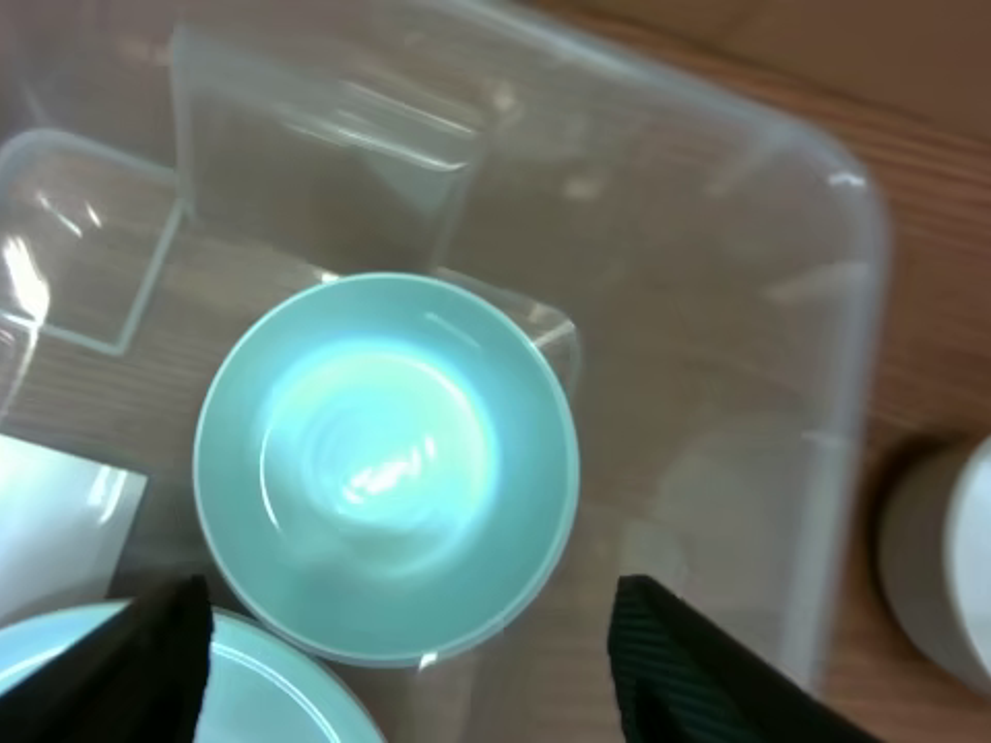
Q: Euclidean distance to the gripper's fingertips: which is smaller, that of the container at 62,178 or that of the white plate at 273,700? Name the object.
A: the white plate
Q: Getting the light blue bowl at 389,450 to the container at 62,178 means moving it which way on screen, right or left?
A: left
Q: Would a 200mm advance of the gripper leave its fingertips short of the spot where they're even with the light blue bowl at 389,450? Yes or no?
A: no
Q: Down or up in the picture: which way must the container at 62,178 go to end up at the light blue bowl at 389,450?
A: down
